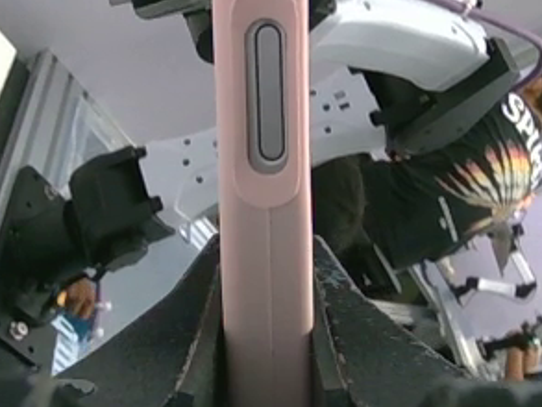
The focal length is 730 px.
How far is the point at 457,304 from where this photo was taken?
3687 mm

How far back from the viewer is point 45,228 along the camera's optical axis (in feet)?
2.033

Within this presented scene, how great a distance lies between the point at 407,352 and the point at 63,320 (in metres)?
0.621

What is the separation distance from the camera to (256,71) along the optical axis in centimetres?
8.9

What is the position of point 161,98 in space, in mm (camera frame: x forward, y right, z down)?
(923, -139, -134)

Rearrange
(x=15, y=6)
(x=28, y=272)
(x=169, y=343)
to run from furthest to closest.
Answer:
(x=15, y=6)
(x=28, y=272)
(x=169, y=343)

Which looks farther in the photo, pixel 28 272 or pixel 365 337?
pixel 28 272

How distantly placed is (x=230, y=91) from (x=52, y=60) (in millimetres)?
819

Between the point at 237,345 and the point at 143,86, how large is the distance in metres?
0.843

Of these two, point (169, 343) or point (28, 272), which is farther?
point (28, 272)

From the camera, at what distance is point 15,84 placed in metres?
0.777

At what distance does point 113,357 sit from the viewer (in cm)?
8.5

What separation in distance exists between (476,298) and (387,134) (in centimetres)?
338.7

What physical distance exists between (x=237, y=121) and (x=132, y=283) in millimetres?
743

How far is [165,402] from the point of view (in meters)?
0.067

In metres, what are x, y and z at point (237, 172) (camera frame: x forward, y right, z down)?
(0.092, -0.004, -0.004)

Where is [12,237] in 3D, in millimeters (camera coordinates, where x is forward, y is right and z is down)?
(628, -223, 29)

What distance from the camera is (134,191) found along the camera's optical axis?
1.917ft

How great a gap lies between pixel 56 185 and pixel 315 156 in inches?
12.05

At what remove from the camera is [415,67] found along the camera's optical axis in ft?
1.596

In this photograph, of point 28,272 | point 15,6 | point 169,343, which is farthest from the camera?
point 15,6

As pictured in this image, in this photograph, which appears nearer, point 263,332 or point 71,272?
point 263,332

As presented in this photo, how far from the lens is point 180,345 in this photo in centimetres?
8.9
